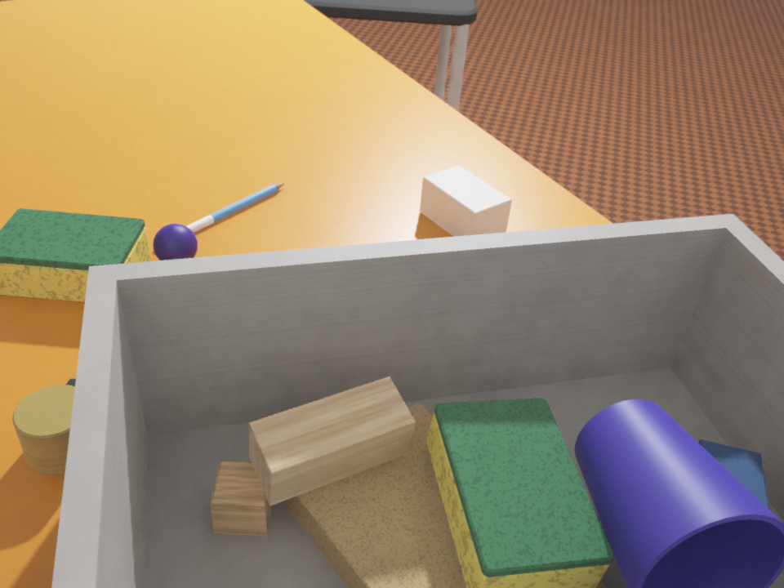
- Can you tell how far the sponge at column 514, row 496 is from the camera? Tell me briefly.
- Estimated at 0.369m.
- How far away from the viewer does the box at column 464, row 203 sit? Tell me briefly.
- Roughly 0.629m.
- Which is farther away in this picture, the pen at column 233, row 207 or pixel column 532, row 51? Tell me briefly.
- Pixel column 532, row 51 is more distant.
